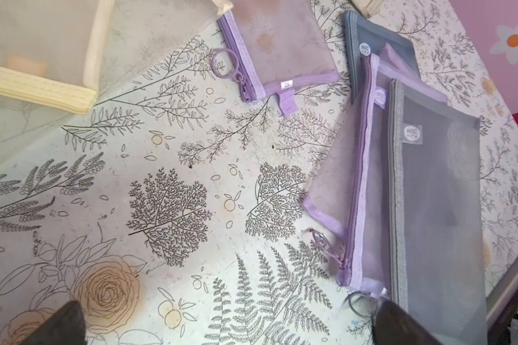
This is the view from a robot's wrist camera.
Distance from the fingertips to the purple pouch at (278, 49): 24.4 cm.
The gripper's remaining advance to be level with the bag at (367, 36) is 29.6 cm.
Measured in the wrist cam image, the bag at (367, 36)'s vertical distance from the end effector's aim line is 3.6 cm up.
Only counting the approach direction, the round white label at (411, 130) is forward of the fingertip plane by 21.3 cm.
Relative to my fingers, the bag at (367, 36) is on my right.
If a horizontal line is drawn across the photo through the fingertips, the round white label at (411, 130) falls above it.
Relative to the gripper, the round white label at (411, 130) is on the right.
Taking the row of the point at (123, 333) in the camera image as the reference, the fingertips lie above it.
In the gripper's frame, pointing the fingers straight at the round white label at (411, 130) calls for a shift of 18.0 cm right and 3.8 cm down.
